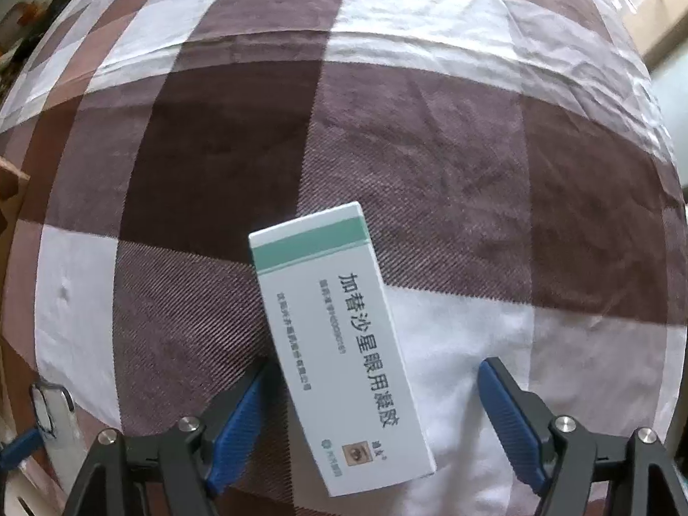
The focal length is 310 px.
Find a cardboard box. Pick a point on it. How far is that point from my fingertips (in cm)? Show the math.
Where the fingertips would meet: pixel (379, 359), depth: about 12.9 cm
Cardboard box: pixel (315, 263), depth: about 8.3 cm
Ahead = object depth - fingertip depth = 8.3 - 12.9 = -4.6 cm
Right of the fingertips: about -1.7 cm
Down from the fingertips: about -3.9 cm
Total distance = sqrt(ahead^2 + right^2 + down^2) = sqrt((-4.6)^2 + (-1.7)^2 + (-3.9)^2) = 6.3 cm
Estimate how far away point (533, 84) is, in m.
0.13
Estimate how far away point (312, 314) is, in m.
0.08
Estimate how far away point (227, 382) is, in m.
0.11
